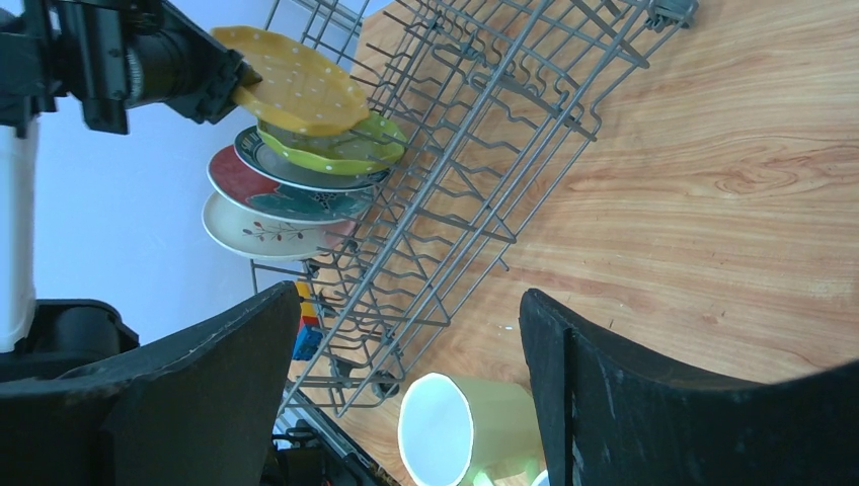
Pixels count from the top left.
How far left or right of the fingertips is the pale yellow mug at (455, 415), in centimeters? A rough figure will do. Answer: Should be 3 centimeters right.
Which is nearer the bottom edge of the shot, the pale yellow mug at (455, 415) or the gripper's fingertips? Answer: The pale yellow mug at (455, 415) is nearer the bottom of the shot than the gripper's fingertips.
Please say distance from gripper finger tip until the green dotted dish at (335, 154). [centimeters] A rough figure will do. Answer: That's about 39 centimeters.
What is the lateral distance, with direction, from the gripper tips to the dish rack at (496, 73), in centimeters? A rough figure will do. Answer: Close to 5 centimeters right.
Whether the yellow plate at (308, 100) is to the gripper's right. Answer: No.
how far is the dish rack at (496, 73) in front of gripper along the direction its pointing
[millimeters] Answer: Approx. 188 millimeters.
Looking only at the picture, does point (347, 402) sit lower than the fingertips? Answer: Yes.
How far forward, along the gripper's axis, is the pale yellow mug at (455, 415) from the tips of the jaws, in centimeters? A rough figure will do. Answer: About 4 centimeters.
